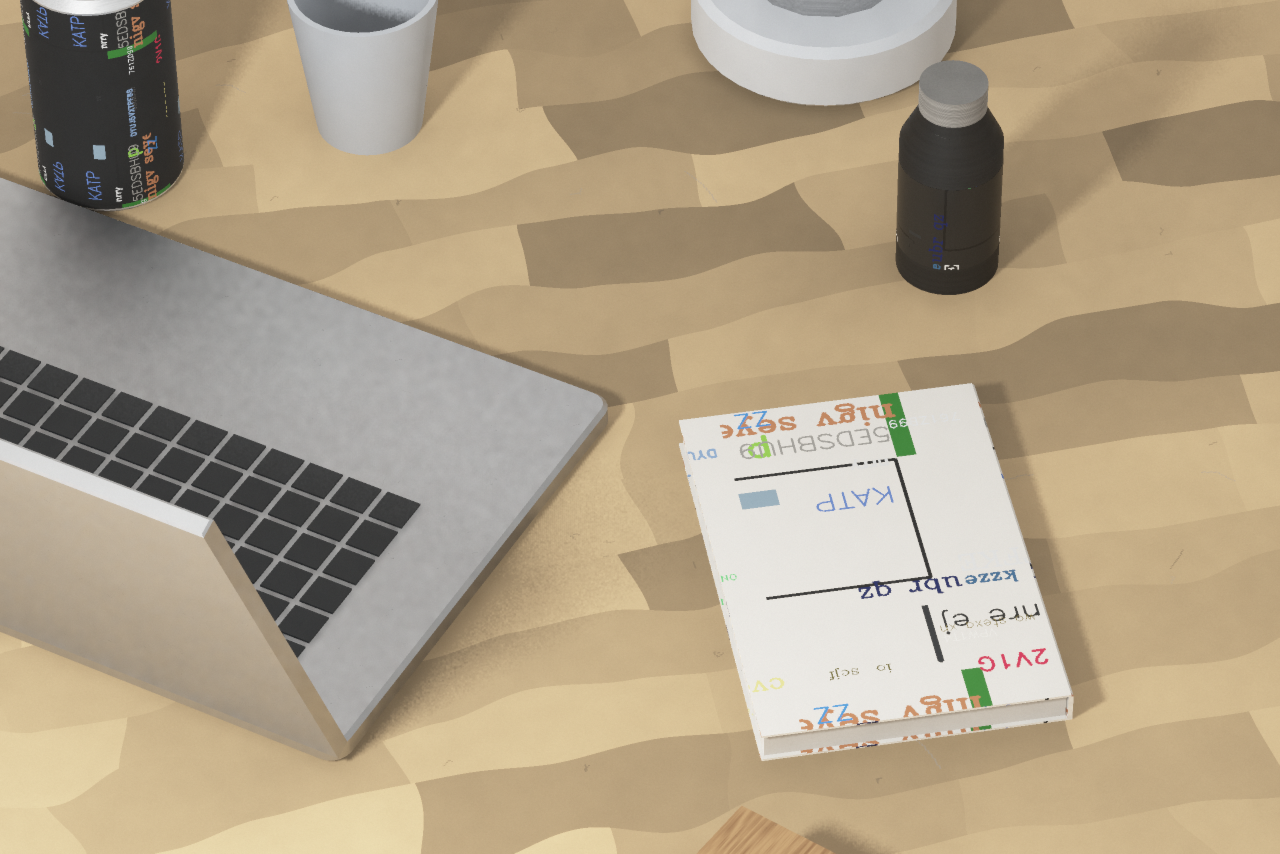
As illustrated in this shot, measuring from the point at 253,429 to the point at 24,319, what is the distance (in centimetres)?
12.6

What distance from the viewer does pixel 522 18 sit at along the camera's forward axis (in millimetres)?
2615

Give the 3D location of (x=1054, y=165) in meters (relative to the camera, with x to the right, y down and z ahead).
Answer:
(0.188, -0.119, 2.536)

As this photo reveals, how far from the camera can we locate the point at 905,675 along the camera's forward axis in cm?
228.4

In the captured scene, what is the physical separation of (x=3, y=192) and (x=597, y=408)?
30.4 cm

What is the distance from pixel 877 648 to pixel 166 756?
294mm

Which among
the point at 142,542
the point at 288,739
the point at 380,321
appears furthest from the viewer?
the point at 380,321

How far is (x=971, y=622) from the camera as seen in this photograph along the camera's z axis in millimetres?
2306

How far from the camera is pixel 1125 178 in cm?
252.9

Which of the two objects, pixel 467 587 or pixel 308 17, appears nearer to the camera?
pixel 467 587

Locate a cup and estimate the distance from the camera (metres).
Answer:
(366, 69), 2.501 metres

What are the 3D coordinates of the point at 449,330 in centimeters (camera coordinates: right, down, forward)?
(-8.4, -4.2, 246.0)

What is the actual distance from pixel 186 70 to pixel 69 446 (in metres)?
0.266

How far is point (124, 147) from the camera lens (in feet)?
8.168

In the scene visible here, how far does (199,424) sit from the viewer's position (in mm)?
2399

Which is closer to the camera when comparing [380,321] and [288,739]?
[288,739]

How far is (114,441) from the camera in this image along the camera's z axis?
2.391m

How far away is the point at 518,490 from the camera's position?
2.369m
